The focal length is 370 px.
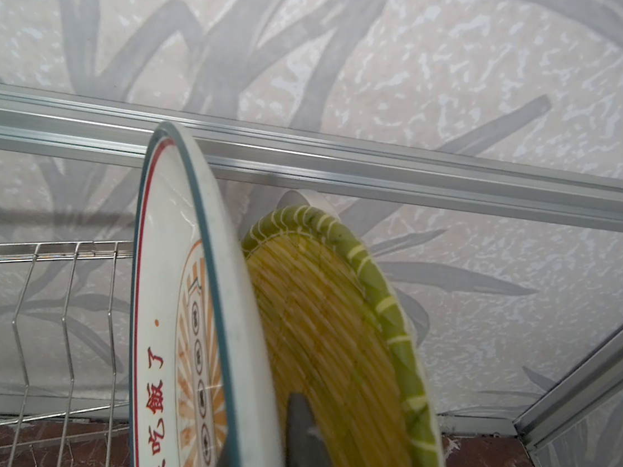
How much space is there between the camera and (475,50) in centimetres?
26.7

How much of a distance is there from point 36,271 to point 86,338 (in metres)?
0.106

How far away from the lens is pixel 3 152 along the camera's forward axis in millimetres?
263

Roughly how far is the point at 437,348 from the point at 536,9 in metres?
0.376

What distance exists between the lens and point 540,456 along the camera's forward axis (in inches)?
23.66

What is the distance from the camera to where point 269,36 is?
0.786 ft

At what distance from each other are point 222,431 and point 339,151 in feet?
0.632

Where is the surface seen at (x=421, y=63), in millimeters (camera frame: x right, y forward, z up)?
(76, 268, 114)

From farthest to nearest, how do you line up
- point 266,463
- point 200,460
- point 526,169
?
point 526,169 → point 200,460 → point 266,463

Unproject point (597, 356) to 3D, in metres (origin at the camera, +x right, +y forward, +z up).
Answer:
(0.355, 0.538, -0.141)

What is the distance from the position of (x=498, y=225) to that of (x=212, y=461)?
33.1 cm

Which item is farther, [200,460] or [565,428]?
[565,428]

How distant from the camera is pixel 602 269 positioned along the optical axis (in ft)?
1.451

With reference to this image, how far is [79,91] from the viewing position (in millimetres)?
243

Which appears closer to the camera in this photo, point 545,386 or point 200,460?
point 200,460

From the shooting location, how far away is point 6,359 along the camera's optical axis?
0.425 metres

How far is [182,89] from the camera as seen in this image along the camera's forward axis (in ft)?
0.832

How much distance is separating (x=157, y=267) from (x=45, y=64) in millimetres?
164

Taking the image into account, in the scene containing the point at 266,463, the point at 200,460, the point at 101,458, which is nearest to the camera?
the point at 266,463

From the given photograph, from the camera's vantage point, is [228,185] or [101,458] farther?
[101,458]

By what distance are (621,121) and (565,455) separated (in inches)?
19.01

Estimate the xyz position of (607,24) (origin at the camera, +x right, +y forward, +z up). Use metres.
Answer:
(0.198, 0.269, 0.134)

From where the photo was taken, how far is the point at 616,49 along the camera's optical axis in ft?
0.925
